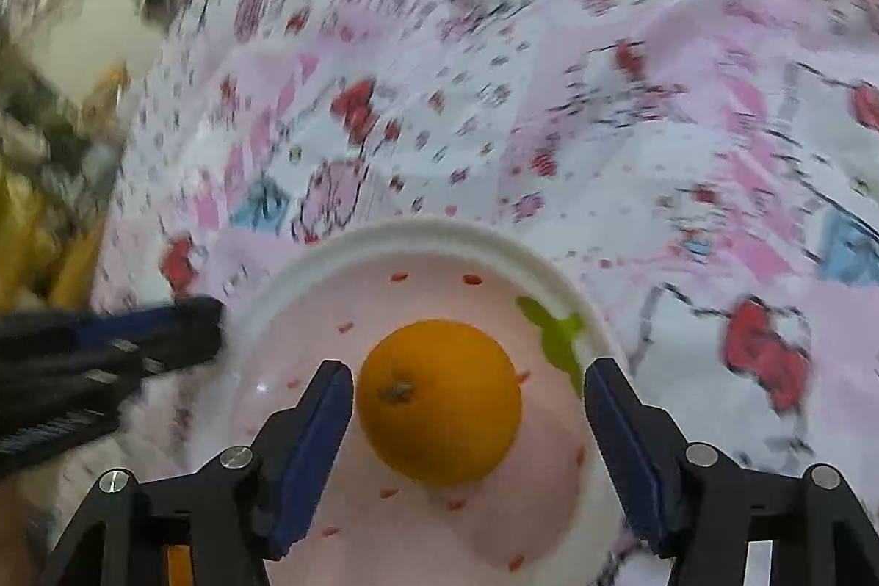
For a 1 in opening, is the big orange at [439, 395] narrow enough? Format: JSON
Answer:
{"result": false}
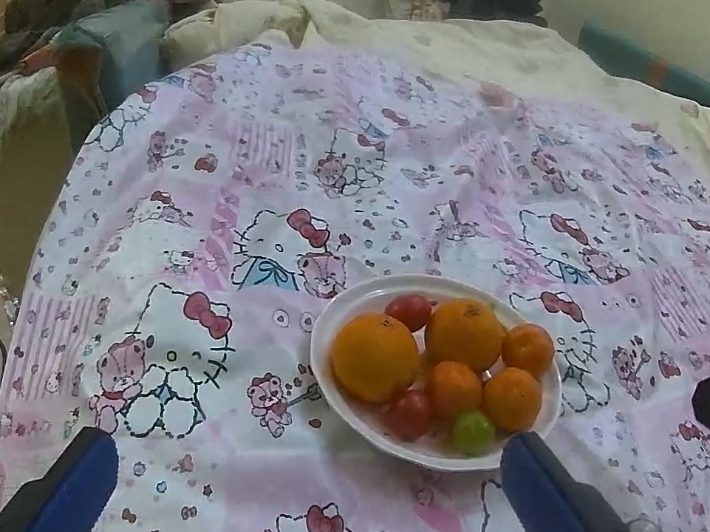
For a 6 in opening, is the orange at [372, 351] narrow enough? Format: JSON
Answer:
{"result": true}
